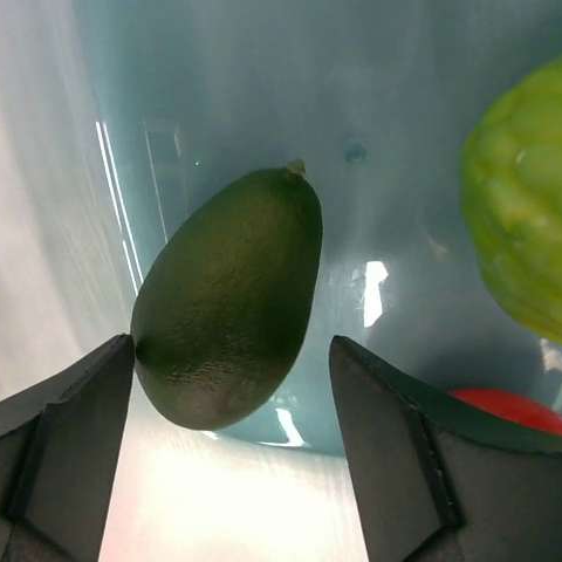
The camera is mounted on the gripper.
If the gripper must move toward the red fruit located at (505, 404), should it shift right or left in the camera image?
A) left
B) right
B

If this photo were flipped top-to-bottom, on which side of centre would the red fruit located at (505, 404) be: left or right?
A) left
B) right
B

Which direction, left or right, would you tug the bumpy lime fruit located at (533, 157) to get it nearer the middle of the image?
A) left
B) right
A

